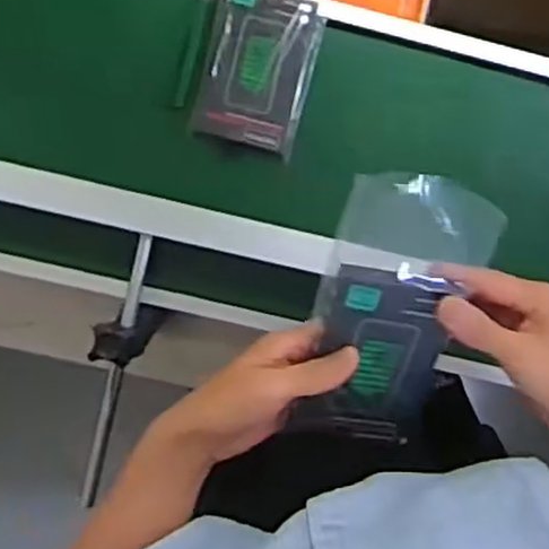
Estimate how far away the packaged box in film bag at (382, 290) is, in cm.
50.3
